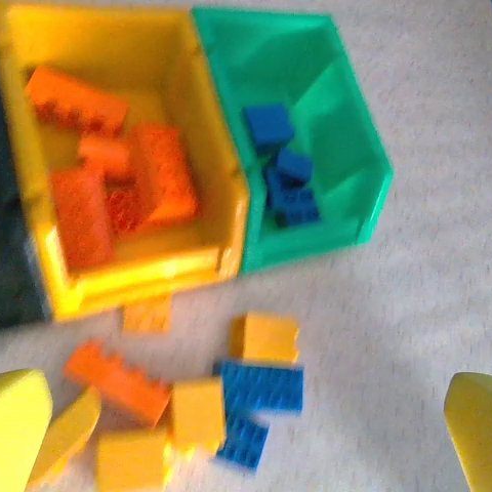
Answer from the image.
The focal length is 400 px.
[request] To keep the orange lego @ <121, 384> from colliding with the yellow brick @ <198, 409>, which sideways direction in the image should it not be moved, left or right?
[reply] right
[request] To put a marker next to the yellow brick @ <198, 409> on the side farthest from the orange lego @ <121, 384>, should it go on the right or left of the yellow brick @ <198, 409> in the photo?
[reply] right
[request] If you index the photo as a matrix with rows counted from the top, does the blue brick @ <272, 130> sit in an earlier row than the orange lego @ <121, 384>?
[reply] yes
